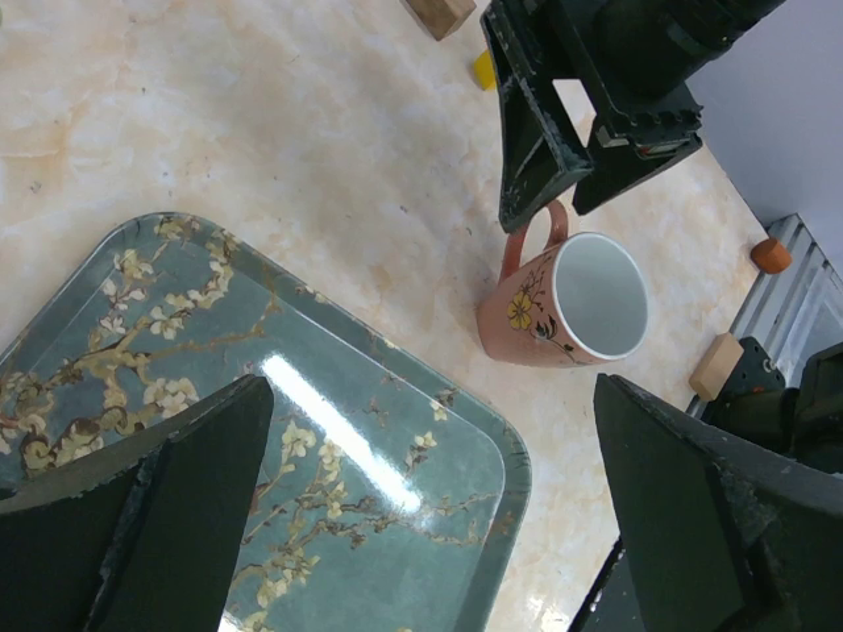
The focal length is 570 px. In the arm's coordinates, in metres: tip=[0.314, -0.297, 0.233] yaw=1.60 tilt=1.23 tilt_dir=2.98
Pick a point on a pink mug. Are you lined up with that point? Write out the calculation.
Pink mug: at (590, 279)
Spot straight below the gripper: (260, 449)
Gap right in the picture ≈ 0.191 m
Gap up in the picture ≈ 0.114 m
Picture right, in the arm's axes = (cos(yaw), sin(yaw)) = (cos(1.60), sin(1.60)) = (-0.029, 1.000)
Picture up, in the arm's axes = (-sin(yaw), cos(yaw)) = (-1.000, -0.029)
Move = gap right × picture right + gap up × picture up = 0.191 × (-0.029, 1.000) + 0.114 × (-1.000, -0.029) = (-0.120, 0.188) m
New position = tip + move = (0.314, -0.297) + (-0.120, 0.188) = (0.194, -0.109) m
Length of the move = √((-0.120)² + 0.188²) = 0.223 m
Lined up (within 0.02 m)? 0.223 ≥ 0.02, so no
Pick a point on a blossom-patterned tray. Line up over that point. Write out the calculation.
Blossom-patterned tray: at (387, 507)
Spot straight below the gripper: (260, 449)
Gap right in the picture ≈ 0.081 m
Gap up in the picture ≈ -0.032 m
Picture right, in the arm's axes = (cos(yaw), sin(yaw)) = (cos(1.60), sin(1.60)) = (-0.029, 1.000)
Picture up, in the arm's axes = (-sin(yaw), cos(yaw)) = (-1.000, -0.029)
Move = gap right × picture right + gap up × picture up = 0.081 × (-0.029, 1.000) + (-0.032) × (-1.000, -0.029) = (0.030, 0.082) m
New position = tip + move = (0.314, -0.297) + (0.030, 0.082) = (0.344, -0.215) m
Length of the move = √(0.030² + 0.082²) = 0.087 m
Lined up already (within 0.02 m)? 0.087 ≥ 0.02, so no
